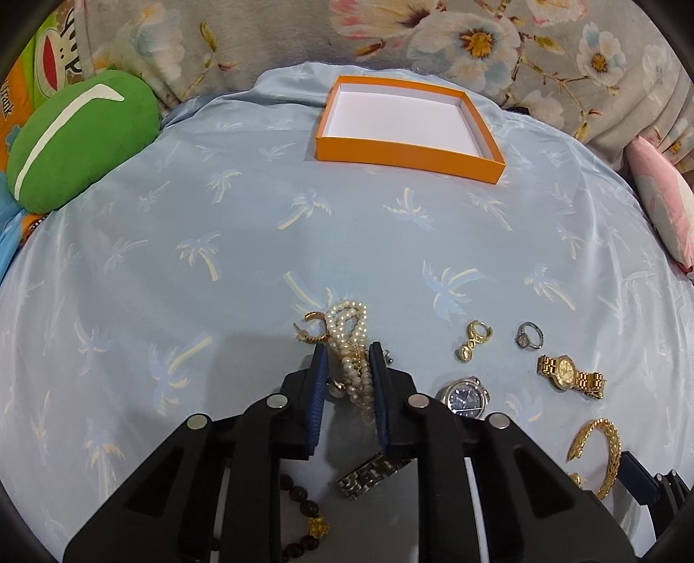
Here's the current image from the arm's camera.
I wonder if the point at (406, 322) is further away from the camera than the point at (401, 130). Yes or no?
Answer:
No.
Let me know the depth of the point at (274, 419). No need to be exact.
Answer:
About 7 cm.
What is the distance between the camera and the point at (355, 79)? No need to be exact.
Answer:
About 33 cm.
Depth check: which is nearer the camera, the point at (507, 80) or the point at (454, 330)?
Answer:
The point at (454, 330).
